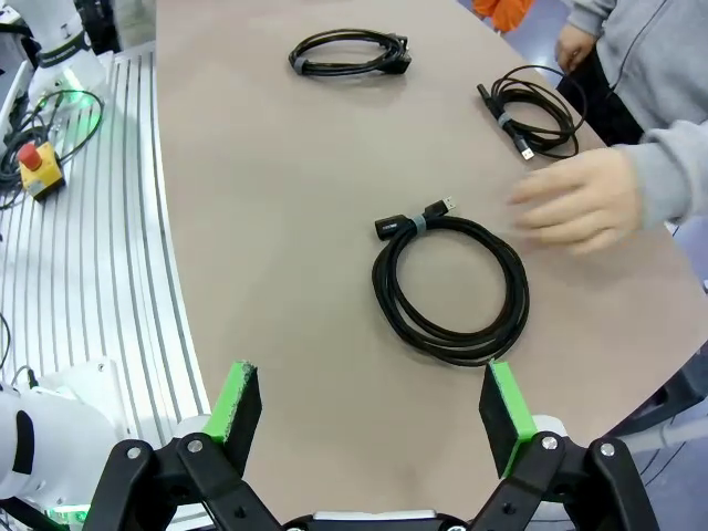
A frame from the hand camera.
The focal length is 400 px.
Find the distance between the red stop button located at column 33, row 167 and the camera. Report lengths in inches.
It's about 20.8 inches away.

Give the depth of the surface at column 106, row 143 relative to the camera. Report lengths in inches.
The camera is 25.4 inches from the surface at column 106, row 143.

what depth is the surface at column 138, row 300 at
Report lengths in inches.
20.0 inches from the camera.

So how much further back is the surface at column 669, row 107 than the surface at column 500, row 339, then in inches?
Just about 5.1 inches.

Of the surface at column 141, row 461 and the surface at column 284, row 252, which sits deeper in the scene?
The surface at column 284, row 252 sits farther back.

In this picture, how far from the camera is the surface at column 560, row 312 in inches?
About 14.6 inches.

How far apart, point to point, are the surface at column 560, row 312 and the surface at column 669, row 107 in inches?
Straight line: 17.6 inches.

